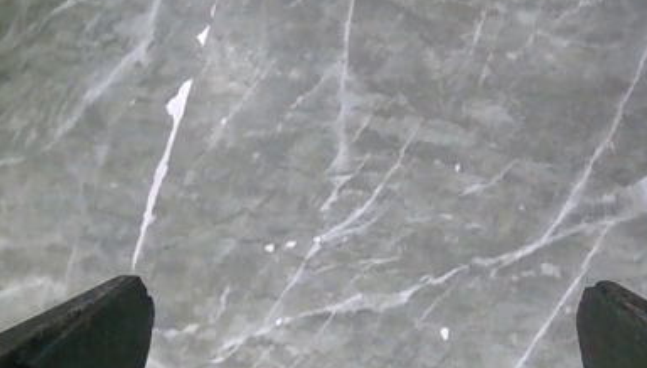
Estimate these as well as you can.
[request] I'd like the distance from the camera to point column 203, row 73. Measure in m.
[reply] approximately 0.384 meters
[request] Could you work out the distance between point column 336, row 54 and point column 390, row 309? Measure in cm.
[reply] approximately 12.7 centimeters
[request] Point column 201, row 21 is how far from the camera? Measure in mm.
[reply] approximately 390 millimeters
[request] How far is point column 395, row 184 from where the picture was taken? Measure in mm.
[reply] approximately 342 millimeters
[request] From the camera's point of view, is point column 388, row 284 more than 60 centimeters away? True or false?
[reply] false
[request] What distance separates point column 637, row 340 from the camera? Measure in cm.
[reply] approximately 11.2 centimeters
